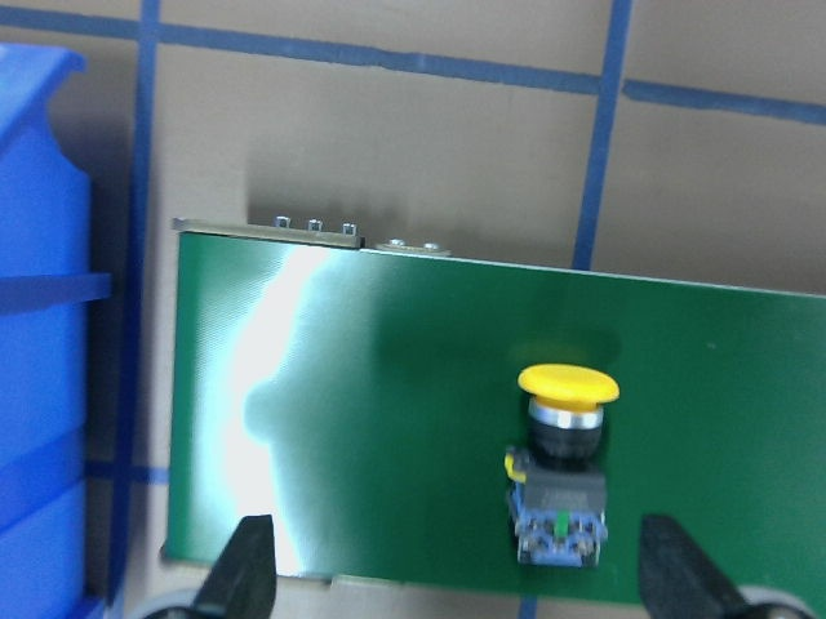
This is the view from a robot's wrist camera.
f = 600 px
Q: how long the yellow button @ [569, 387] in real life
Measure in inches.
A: 1.6 in
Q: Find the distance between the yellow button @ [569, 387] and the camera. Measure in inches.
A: 9.7 in
